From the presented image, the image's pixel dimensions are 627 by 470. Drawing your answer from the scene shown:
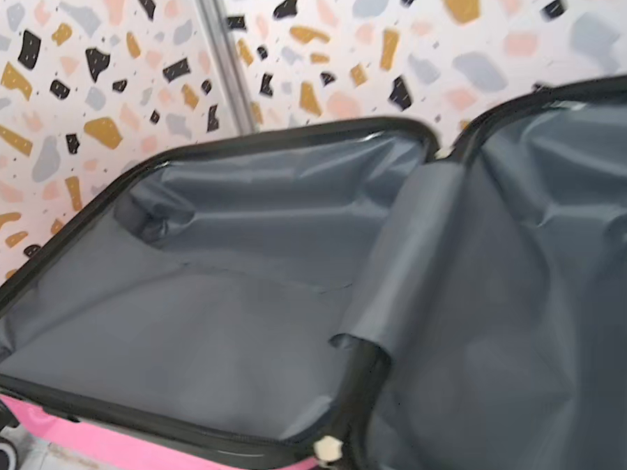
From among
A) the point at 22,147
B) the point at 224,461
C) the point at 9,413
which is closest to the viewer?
the point at 224,461

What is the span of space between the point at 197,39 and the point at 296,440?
67.5 centimetres

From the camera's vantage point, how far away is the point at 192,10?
74.8cm

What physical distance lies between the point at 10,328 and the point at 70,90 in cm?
34.2

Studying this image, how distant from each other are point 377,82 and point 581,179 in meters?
0.285

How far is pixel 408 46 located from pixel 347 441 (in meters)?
0.499

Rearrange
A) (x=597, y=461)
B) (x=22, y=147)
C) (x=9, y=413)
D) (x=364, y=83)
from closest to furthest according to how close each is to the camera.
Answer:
(x=597, y=461) → (x=9, y=413) → (x=22, y=147) → (x=364, y=83)

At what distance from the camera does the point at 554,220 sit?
504 mm

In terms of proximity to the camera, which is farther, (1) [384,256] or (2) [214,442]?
(1) [384,256]

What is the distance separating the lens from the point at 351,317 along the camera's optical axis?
0.327 m

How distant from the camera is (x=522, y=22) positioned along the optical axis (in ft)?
1.841

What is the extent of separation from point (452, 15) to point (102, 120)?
46.6 cm

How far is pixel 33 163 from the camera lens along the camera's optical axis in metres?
0.591

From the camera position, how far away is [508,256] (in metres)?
0.463

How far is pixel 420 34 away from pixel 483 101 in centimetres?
10.3

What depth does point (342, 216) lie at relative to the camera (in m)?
0.620

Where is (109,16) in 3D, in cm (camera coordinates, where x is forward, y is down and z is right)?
(64.2, -29.3, -29.0)

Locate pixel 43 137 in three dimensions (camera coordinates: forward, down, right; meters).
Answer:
(0.597, -0.131, -0.375)

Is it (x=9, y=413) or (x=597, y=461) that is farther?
(x=9, y=413)

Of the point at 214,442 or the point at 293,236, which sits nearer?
the point at 214,442

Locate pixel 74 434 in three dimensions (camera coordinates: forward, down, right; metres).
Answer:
(0.344, 0.154, -0.196)

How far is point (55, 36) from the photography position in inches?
23.03

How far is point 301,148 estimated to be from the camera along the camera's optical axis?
0.592m
